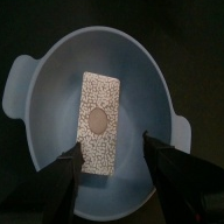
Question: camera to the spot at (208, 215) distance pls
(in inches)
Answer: Maybe 2.8 in.

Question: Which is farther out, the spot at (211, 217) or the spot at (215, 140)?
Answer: Farther: the spot at (215, 140)

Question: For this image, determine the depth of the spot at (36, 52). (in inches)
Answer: Estimated at 7.9 in.

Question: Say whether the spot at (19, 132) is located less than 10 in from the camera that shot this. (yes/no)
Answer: Yes

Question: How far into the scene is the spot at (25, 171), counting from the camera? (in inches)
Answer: Roughly 7.0 in.

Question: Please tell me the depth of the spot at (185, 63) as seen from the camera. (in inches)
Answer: The camera is 9.1 in from the spot at (185, 63).

